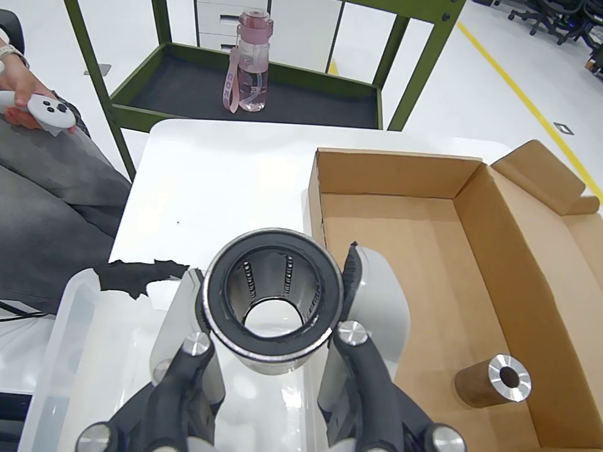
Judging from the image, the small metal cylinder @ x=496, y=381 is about 6.2 cm long.
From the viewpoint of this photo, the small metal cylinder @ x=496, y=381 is 23.1 cm away.
